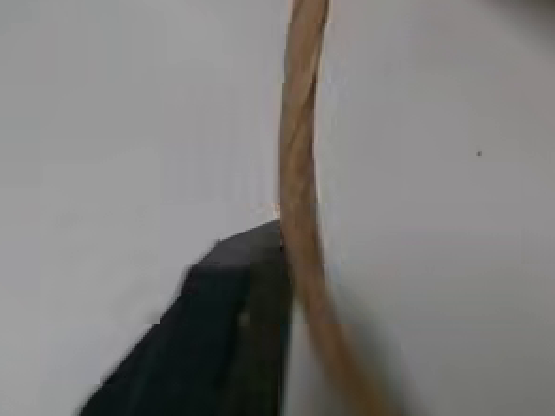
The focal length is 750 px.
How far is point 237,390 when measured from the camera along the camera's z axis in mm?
72

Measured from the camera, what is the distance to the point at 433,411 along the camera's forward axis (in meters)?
0.094

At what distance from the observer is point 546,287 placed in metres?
0.102

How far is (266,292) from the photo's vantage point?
0.081 metres

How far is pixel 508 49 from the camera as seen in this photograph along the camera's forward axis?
0.131 metres

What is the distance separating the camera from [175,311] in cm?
7.5
